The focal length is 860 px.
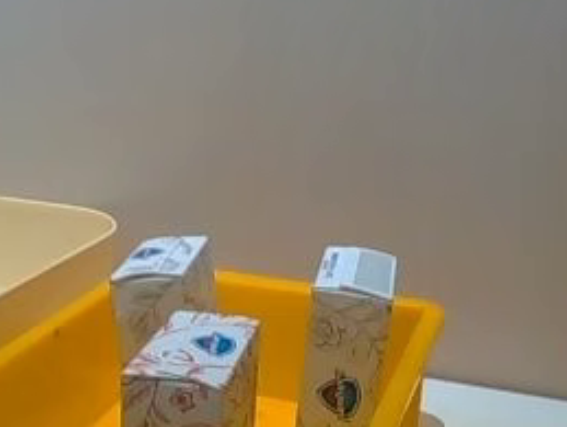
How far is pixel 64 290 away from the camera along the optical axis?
475 millimetres

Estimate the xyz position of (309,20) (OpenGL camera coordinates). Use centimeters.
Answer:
(1.4, 10.7, -50.6)

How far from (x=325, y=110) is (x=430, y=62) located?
2.57 inches

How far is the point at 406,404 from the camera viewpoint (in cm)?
34.2

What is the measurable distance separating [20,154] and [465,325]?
1.035 ft

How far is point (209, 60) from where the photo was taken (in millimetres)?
530

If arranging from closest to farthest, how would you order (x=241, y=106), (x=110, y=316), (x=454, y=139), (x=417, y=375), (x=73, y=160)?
(x=417, y=375) < (x=110, y=316) < (x=454, y=139) < (x=241, y=106) < (x=73, y=160)

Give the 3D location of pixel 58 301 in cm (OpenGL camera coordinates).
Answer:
(-12.5, -4.9, -47.0)

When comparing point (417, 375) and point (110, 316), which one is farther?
point (110, 316)

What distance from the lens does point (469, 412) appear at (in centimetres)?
49.1

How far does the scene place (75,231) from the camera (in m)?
0.574

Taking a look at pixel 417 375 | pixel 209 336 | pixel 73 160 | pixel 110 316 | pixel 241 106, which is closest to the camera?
pixel 209 336

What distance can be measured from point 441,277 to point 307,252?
0.083 metres

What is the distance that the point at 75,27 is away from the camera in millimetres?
552

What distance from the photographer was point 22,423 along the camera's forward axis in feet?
1.240

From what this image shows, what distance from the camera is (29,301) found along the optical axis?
17.41 inches

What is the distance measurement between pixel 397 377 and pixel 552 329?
0.593 feet

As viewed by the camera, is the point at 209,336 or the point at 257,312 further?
the point at 257,312

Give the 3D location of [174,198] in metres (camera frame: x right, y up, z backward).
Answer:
(-0.071, 0.009, -0.560)

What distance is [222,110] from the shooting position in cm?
53.5

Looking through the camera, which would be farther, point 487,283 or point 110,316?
point 487,283

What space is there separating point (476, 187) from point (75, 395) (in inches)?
9.84

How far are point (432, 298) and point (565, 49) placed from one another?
0.514ft
